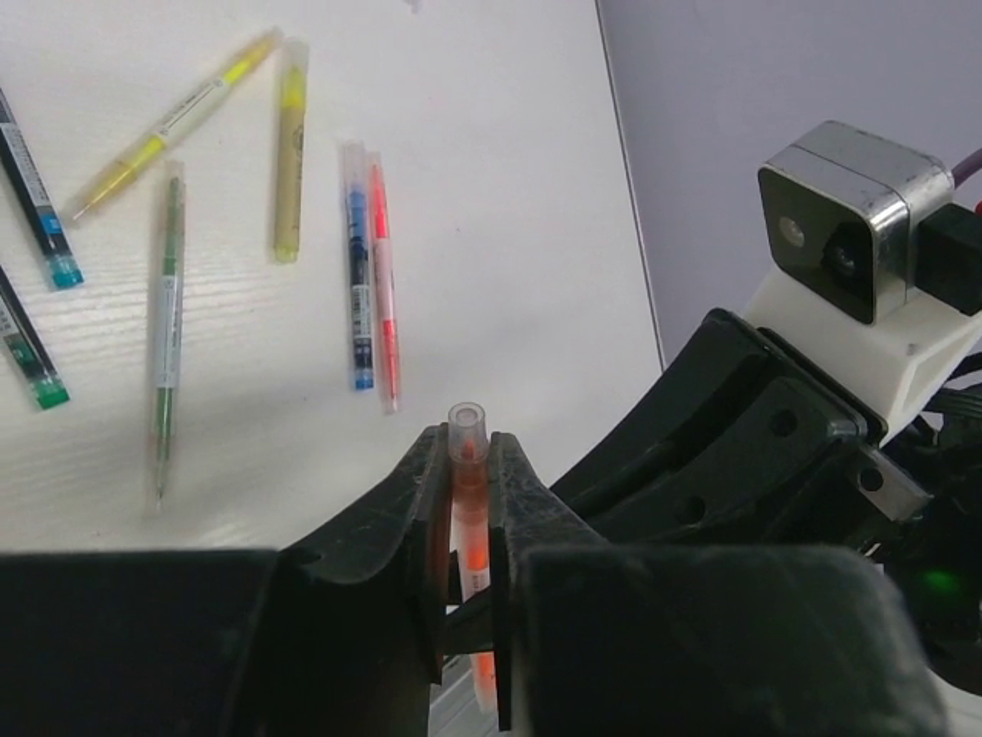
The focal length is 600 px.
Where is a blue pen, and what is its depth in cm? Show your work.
Location: (356, 180)
Endpoints: (353, 143), (366, 388)
Apparent span = sqrt((366 - 353)^2 + (388 - 143)^2) = 245 px
True span: about 14.2 cm
Distance = focal length * true span / apparent span = 600 * 14.2 / 245 = 34.8 cm
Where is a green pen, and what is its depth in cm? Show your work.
Location: (172, 264)
Endpoints: (160, 502), (174, 162)
Apparent span = sqrt((174 - 160)^2 + (502 - 162)^2) = 340 px
True span: about 14.8 cm
Distance = focal length * true span / apparent span = 600 * 14.8 / 340 = 26.1 cm
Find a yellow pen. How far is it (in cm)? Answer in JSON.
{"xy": [209, 95], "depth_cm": 27.8}
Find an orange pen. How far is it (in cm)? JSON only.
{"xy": [468, 433], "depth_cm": 13.6}
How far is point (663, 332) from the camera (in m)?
0.711
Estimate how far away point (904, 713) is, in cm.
3.0
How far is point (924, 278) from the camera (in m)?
0.149
